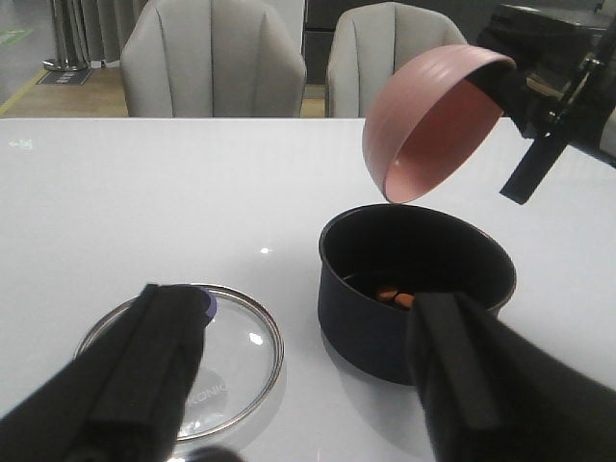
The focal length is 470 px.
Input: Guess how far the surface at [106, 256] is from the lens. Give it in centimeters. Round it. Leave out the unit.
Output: 52
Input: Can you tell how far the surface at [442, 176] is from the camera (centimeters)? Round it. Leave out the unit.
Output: 41
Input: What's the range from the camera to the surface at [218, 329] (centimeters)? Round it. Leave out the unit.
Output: 44
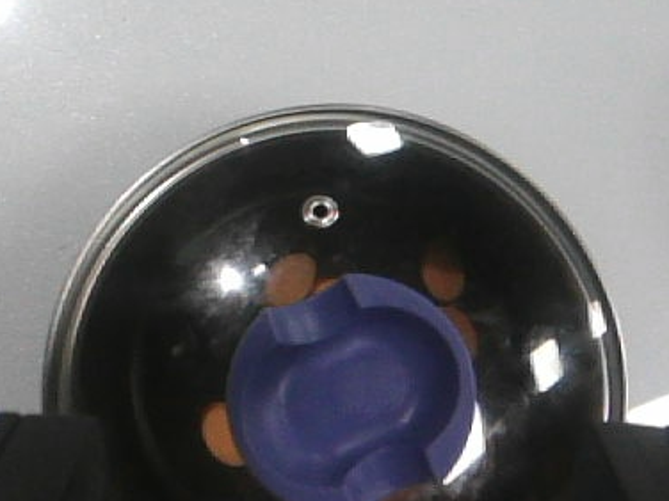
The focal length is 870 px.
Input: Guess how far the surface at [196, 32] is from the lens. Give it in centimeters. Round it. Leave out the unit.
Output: 36
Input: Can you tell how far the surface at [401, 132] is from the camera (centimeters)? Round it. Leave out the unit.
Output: 27
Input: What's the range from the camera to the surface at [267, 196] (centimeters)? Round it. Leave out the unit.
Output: 27
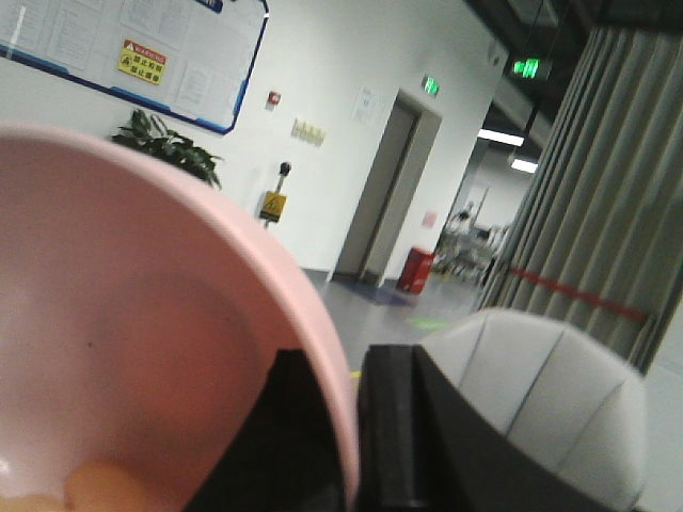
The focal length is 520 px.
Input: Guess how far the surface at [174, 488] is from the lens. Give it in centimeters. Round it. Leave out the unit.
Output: 16
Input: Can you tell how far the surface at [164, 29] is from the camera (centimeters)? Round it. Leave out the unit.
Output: 314
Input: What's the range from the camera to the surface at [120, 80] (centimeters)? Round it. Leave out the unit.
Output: 307
